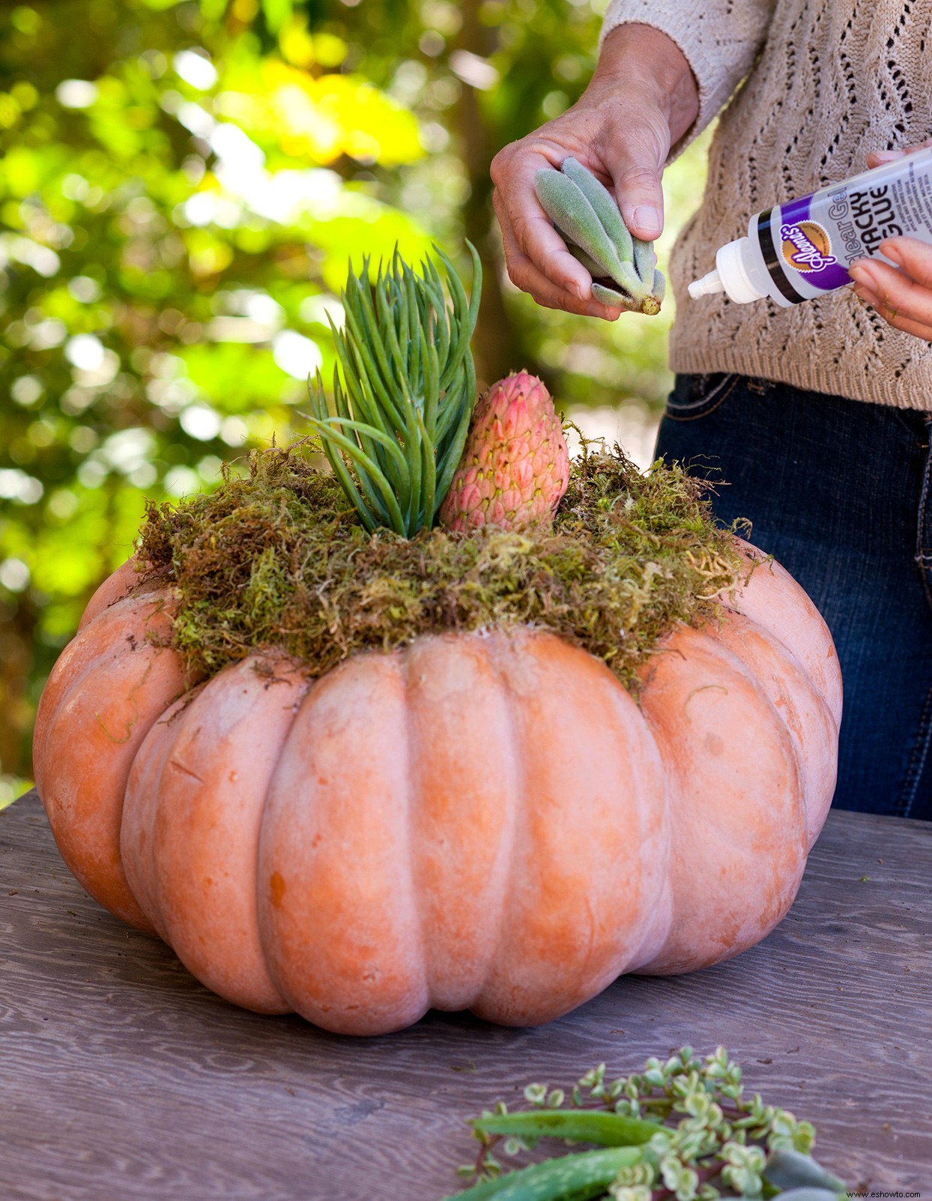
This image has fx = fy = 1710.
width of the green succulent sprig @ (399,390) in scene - 81 mm
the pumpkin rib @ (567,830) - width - 63 mm
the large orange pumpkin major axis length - 351 mm
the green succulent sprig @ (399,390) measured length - 139 mm
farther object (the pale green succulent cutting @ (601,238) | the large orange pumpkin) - the pale green succulent cutting
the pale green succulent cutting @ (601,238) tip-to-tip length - 95 mm
